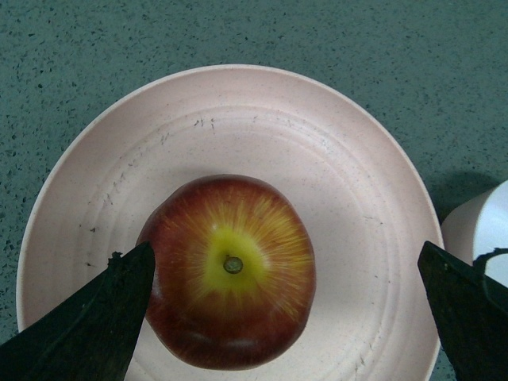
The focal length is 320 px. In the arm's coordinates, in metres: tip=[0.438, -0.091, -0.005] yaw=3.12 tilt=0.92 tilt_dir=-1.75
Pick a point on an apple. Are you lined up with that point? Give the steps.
Apple: at (233, 289)
Spot straight below the gripper: (274, 259)
Error right in the picture ≈ -0.014 m
Error up in the picture ≈ -0.010 m
Picture right, in the arm's axes = (cos(yaw), sin(yaw)) = (cos(3.12), sin(3.12)) = (-1.000, 0.022)
Picture up, in the arm's axes = (-sin(yaw), cos(yaw)) = (-0.022, -1.000)
Move = error right × picture right + error up × picture up = -0.014 × (-1.000, 0.022) + (-0.010) × (-0.022, -1.000) = (0.014, 0.010) m
Target = tip + move = (0.438, -0.091) + (0.014, 0.010) = (0.452, -0.081) m
Length of the move = √(0.014² + 0.010²) = 0.017 m
Lined up (within 0.02 m)? 0.017 < 0.02, so yes
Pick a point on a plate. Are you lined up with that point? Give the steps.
Plate: at (271, 125)
Spot straight below the gripper: (274, 259)
Error right in the picture ≈ 0.014 m
Error up in the picture ≈ 0.094 m
Picture right, in the arm's axes = (cos(yaw), sin(yaw)) = (cos(3.12), sin(3.12)) = (-1.000, 0.022)
Picture up, in the arm's axes = (-sin(yaw), cos(yaw)) = (-0.022, -1.000)
Move = error right × picture right + error up × picture up = 0.014 × (-1.000, 0.022) + 0.094 × (-0.022, -1.000) = (-0.016, -0.094) m
Target = tip + move = (0.438, -0.091) + (-0.016, -0.094) = (0.422, -0.185) m
Length of the move = √((-0.016)² + (-0.094)²) = 0.095 m
Lined up (within 0.02 m)? 0.095 ≥ 0.02, so no
